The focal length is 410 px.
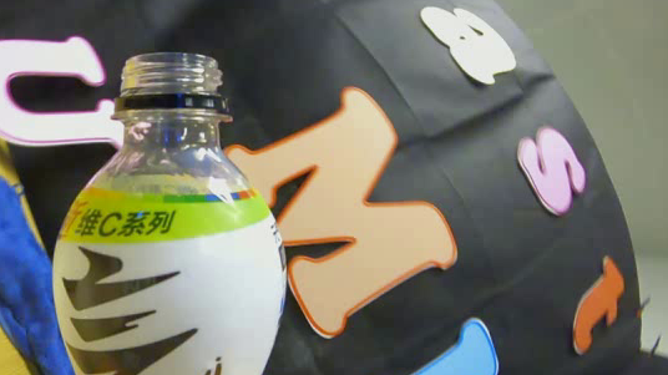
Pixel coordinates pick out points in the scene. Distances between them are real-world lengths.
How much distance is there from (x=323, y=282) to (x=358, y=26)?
63.4 centimetres

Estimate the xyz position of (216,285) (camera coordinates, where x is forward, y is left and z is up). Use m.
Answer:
(0.072, 0.022, -0.022)

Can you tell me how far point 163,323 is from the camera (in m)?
0.065

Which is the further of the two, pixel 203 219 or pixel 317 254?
pixel 317 254

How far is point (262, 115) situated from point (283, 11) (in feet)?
1.080

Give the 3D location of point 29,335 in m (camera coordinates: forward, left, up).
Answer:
(0.306, 0.313, -0.187)

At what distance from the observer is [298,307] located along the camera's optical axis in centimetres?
59.6

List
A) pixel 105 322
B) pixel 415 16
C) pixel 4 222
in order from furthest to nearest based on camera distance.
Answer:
1. pixel 415 16
2. pixel 4 222
3. pixel 105 322

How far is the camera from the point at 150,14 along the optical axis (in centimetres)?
77.0

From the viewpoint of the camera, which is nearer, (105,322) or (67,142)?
(105,322)

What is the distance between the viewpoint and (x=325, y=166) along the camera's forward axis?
0.694 meters

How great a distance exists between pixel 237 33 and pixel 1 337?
77.0 cm

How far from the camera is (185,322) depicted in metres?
0.067

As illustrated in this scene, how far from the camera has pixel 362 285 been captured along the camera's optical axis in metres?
0.633

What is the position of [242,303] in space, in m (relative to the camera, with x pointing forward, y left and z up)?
(0.076, 0.018, -0.027)

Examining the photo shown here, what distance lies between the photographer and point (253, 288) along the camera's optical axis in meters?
0.079

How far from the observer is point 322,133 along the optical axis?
717 mm

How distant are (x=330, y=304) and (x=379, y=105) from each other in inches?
17.04

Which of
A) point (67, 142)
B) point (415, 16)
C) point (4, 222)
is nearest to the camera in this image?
point (4, 222)

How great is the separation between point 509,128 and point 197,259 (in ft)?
3.056

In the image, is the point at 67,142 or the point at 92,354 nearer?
the point at 92,354

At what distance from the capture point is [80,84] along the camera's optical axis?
2.173 ft
